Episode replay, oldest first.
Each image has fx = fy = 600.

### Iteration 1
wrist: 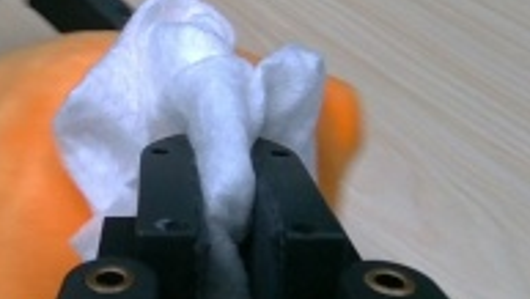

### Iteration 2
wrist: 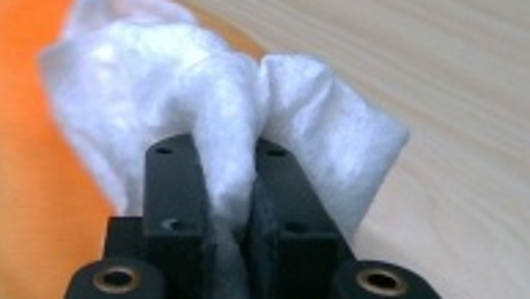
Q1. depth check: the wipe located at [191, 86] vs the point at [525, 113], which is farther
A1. Out of the wipe located at [191, 86] and the point at [525, 113], the one further from the camera is the point at [525, 113].

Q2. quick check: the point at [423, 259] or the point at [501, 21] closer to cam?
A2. Comparing the point at [423, 259] with the point at [501, 21], the nearer to the camera is the point at [423, 259].

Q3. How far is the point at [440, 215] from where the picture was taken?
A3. In camera coordinates, the point at [440, 215] has a depth of 0.240 m.

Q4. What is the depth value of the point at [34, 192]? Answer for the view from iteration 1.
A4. The point at [34, 192] sits 0.107 m from the camera.

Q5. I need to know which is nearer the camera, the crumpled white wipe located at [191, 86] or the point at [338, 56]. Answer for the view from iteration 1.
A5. Depth-wise, of the crumpled white wipe located at [191, 86] and the point at [338, 56], the nearer is the crumpled white wipe located at [191, 86].

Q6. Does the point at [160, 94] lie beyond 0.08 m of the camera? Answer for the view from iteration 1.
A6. yes

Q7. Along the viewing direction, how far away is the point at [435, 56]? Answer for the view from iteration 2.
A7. The point at [435, 56] has a depth from the camera of 0.303 m.

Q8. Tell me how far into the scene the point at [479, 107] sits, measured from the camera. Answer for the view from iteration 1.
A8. Measured from the camera, the point at [479, 107] is 0.276 m away.

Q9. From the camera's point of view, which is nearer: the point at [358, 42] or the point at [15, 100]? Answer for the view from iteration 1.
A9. The point at [358, 42] and the point at [15, 100] differ in depth, and the closer of them is the point at [15, 100].

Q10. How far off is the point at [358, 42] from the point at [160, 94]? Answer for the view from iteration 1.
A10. The distance from the point at [160, 94] to the point at [358, 42] is 0.211 m.

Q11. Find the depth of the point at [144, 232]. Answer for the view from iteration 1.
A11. The point at [144, 232] is at a depth of 0.071 m.

